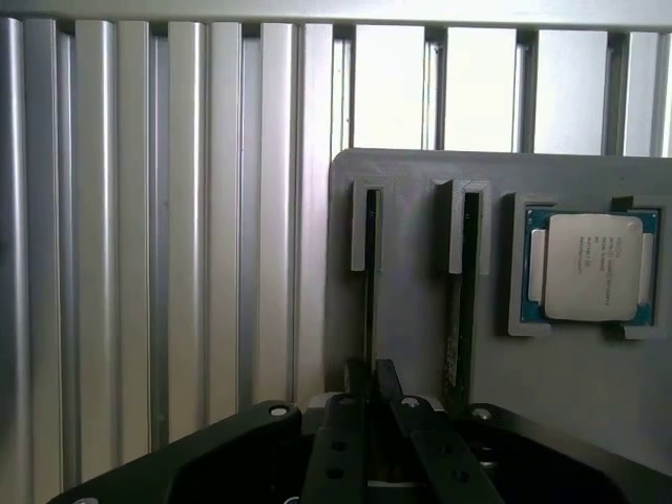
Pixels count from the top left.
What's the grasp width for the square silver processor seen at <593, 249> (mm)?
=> 37 mm
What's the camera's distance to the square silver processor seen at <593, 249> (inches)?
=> 6.3 in
